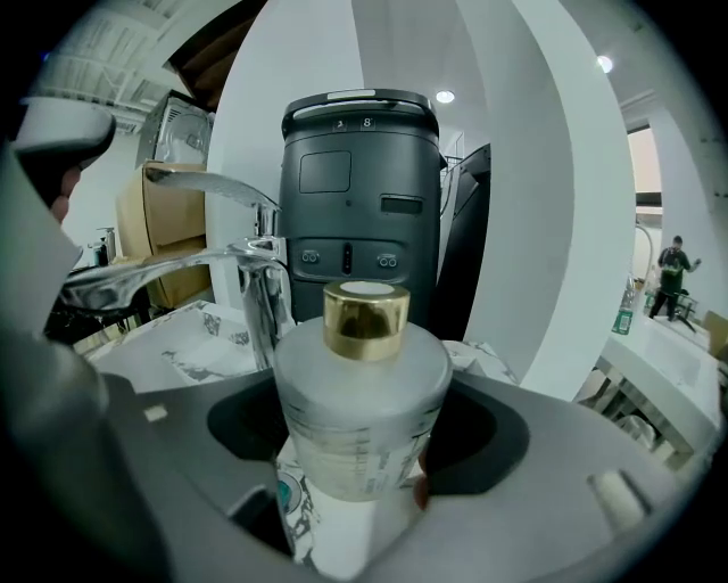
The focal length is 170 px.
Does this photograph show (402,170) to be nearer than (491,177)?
No

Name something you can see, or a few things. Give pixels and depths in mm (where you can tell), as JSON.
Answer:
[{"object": "white pillar", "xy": [535, 227]}, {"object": "faucet", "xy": [264, 294]}, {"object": "frosted bottle", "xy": [361, 410], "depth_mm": 44}, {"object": "dark grey bin", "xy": [358, 195], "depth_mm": 433}, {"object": "gold cap", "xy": [366, 321], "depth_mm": 53}]

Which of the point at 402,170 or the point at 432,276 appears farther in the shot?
the point at 432,276

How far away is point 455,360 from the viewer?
0.521 ft

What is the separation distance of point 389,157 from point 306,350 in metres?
0.513

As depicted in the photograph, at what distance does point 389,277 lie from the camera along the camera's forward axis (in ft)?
1.594

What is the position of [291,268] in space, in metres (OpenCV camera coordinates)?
(-0.230, -0.062, 0.520)

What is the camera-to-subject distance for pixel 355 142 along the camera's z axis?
0.394 metres

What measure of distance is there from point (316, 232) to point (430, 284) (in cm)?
37.3

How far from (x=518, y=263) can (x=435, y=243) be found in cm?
27.3

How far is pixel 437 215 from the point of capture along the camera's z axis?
0.471m

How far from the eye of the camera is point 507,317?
25.2 centimetres

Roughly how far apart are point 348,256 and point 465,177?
24.58 inches

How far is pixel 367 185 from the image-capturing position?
424 millimetres

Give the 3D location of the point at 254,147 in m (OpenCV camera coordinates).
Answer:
(-0.412, -0.523, 0.473)

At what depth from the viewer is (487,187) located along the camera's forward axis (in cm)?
49.9

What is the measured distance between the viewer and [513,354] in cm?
21.8
